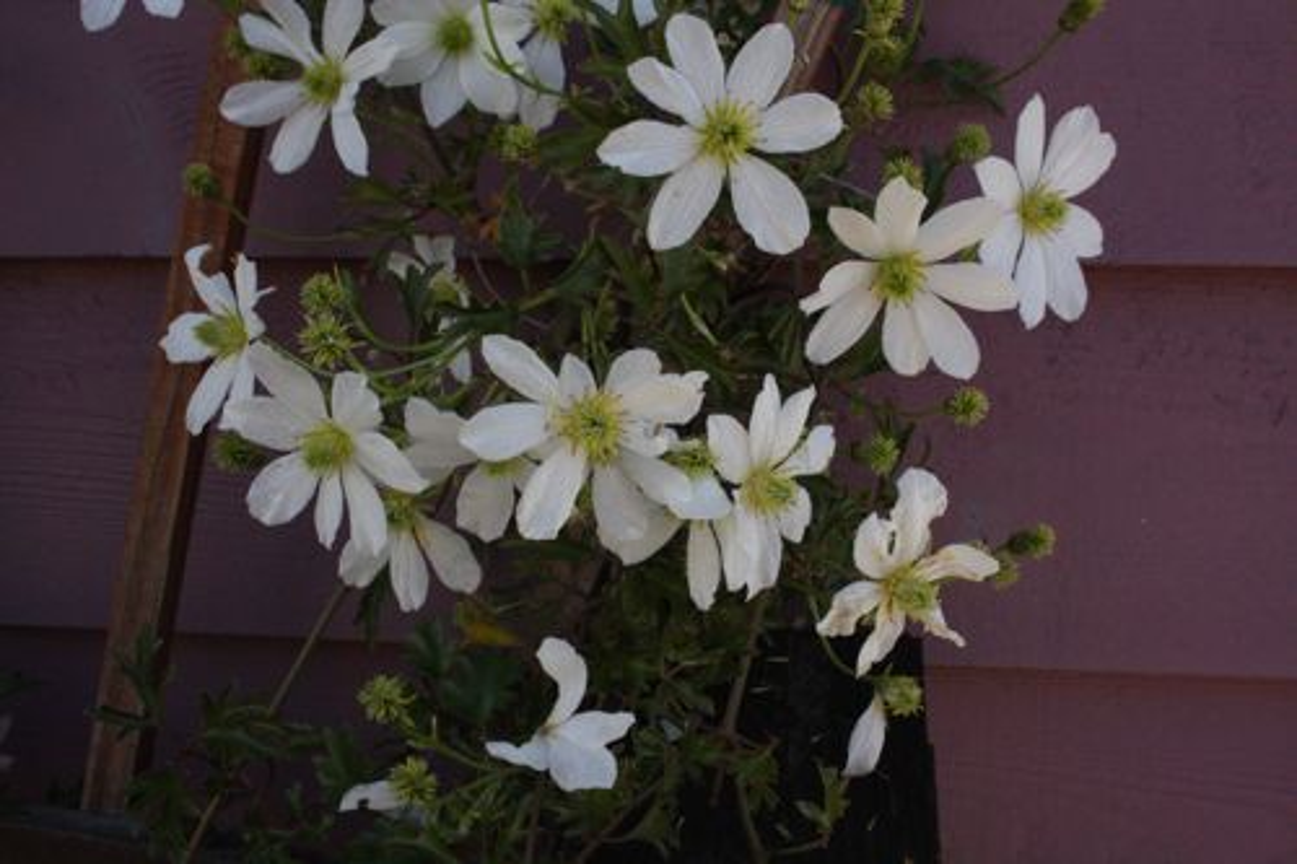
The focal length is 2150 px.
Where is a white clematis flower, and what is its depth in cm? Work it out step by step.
Position in the image: (587, 437)
Edge pixels: (481, 411), (688, 481)
Span in the image = √((688 − 481)² + (481 − 411)²) = 219 px
Physical span ≈ 5.5 cm
Depth = focal length × physical span ÷ span in the image = 2150 × 5.5 ÷ 219 = 54.0 cm
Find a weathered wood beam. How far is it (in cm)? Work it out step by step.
Position in the image: (167, 444)
Edge pixels: (105, 803), (229, 24)
Span in the image = √((229 − 105)² + (803 − 24)²) = 789 px
Physical span ≈ 26.7 cm
Depth = focal length × physical span ÷ span in the image = 2150 × 26.7 ÷ 789 = 72.8 cm
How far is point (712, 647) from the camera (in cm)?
62.6
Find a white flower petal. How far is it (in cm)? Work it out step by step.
Position in the image: (649, 149)
Edge pixels: (600, 151), (696, 146)
Span in the image = √((696 − 600)² + (151 − 146)²) = 96 px
Physical span ≈ 2.4 cm
Depth = focal length × physical span ÷ span in the image = 2150 × 2.4 ÷ 96 = 53.8 cm
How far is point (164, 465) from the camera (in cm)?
72.3
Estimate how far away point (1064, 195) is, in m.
0.585
